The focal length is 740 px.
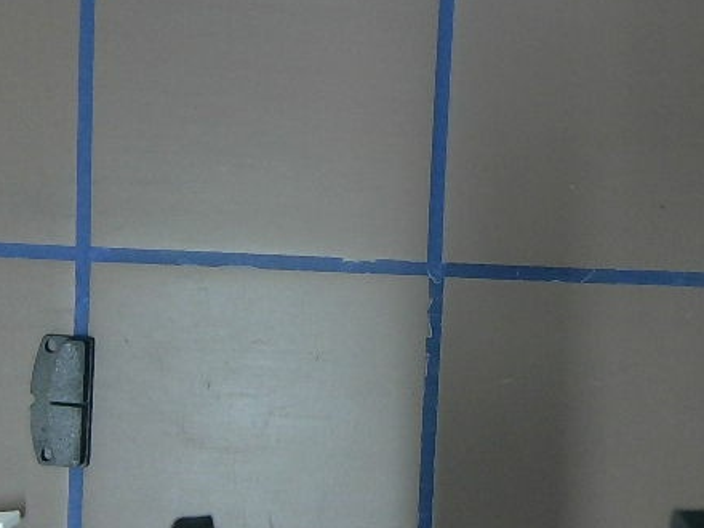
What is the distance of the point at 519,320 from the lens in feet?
1.646

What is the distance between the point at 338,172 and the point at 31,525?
0.324m

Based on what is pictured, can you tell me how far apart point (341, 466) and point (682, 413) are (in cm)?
23.6

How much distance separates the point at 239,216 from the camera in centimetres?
50.7

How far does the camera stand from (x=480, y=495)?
0.508 meters

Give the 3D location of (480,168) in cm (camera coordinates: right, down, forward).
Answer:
(8.7, -6.4, 49.9)

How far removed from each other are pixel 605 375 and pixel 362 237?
191 millimetres

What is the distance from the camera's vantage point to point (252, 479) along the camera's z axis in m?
0.515

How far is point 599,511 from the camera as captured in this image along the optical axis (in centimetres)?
50.5

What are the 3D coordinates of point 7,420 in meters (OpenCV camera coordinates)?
(-0.237, 0.107, 0.520)

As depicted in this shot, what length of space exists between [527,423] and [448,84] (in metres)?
0.237

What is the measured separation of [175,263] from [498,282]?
22.0 cm

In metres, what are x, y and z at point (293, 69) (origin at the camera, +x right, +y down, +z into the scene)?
(-0.039, -0.131, 0.501)

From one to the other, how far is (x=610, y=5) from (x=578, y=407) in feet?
0.892

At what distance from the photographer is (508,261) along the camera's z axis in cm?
50.1

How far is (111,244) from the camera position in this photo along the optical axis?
0.512 meters

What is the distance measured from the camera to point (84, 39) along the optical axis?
1.663 ft

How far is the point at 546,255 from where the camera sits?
0.499m
